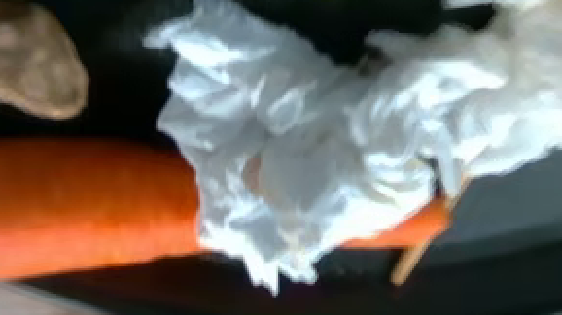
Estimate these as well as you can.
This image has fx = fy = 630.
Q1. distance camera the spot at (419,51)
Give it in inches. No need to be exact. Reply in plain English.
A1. Its depth is about 6 inches.

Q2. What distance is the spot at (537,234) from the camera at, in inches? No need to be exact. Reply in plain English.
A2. Approximately 9 inches.

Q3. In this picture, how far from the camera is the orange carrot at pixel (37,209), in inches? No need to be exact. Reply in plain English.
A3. 6 inches from the camera.

